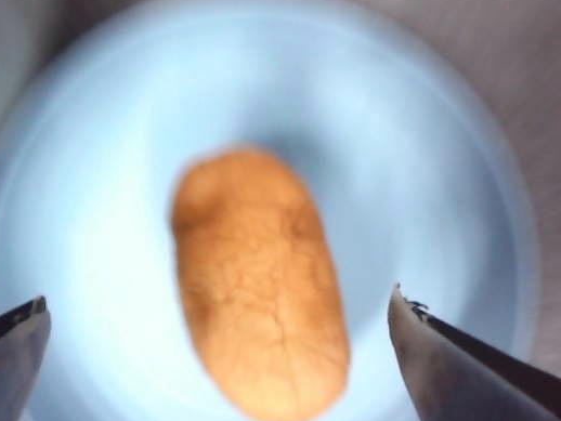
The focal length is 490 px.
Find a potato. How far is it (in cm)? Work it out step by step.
Location: (259, 278)
Endpoints: (183, 309), (335, 268)
Span in the image = √((335 − 183)² + (309 − 268)²) = 157 px
Physical span ≈ 5.1 cm
Depth = focal length × physical span ÷ span in the image = 490 × 5.1 ÷ 157 = 15.9 cm
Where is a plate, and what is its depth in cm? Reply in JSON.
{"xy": [86, 206], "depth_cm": 21.0}
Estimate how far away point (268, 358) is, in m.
0.15
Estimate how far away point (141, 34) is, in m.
0.19
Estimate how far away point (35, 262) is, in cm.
20.8
